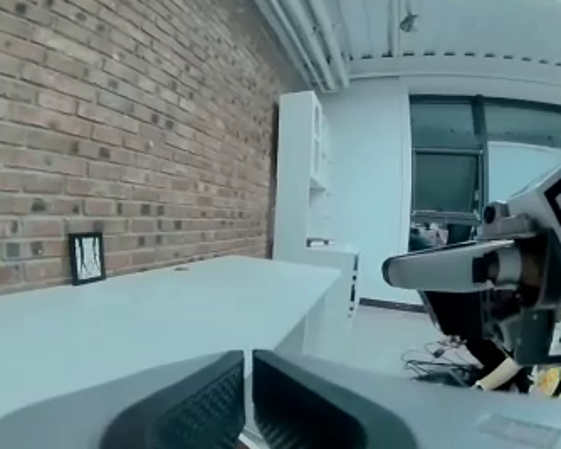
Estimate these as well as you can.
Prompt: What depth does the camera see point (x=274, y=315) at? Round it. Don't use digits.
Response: twenty-three inches

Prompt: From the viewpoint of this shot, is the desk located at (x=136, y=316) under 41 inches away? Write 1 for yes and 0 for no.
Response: 1

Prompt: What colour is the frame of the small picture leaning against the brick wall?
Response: Black

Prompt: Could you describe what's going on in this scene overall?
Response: A gripper is held near a long, mostly bare white tabletop that runs along a brick wall, with a small framed picture standing on it. Further back there is a tall white cabinet and a dark-framed window, with pipes running along the ceiling. On the right is some mechanical equipment, with cables on the floor behind it.

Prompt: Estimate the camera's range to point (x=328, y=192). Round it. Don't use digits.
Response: one hundred three inches

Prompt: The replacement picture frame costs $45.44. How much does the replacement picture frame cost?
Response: $45.44

